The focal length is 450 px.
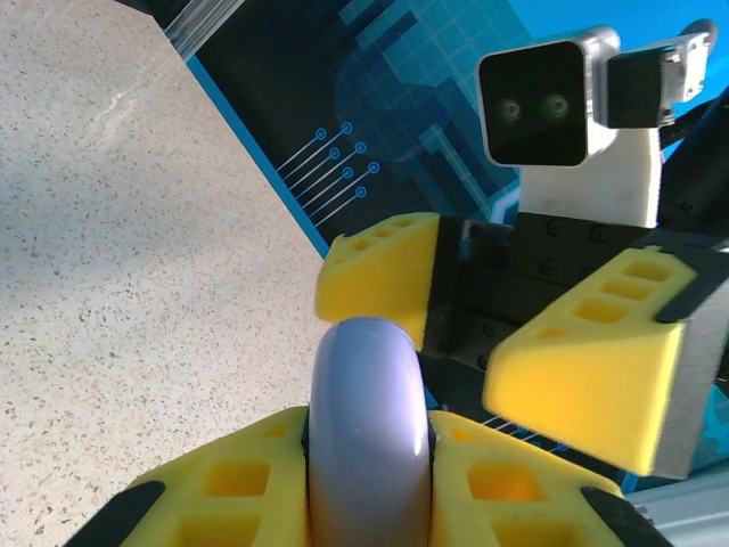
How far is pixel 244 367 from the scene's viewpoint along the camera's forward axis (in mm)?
401

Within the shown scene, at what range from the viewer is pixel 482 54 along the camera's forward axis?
1.998 feet

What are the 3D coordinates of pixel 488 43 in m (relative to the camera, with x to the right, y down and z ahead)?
(0.170, -0.314, 0.604)

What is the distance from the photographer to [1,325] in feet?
0.840

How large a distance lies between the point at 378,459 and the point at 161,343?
1.049ft

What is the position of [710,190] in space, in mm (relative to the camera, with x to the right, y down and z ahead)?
(142, -34, 180)

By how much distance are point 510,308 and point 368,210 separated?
539 millimetres

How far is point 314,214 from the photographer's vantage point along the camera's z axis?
726 mm

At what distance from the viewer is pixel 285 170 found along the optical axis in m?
0.723

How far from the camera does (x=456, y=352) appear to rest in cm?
19.7

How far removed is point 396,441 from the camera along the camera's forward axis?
66 mm

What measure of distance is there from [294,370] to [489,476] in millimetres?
407

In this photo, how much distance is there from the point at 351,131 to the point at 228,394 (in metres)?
0.455

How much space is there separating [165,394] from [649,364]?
1.034 feet

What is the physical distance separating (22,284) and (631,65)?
0.339 meters

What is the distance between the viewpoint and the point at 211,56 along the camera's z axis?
0.711 metres

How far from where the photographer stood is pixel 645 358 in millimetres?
87

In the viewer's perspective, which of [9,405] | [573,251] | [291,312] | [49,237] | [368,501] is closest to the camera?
[368,501]

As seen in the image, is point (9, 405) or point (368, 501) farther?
point (9, 405)

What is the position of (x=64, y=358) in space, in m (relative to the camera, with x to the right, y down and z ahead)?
(-0.188, 0.054, 0.275)

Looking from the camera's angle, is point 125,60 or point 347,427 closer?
point 347,427

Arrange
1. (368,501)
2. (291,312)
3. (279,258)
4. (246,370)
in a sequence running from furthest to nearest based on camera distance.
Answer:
1. (279,258)
2. (291,312)
3. (246,370)
4. (368,501)

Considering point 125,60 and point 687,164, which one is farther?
point 125,60
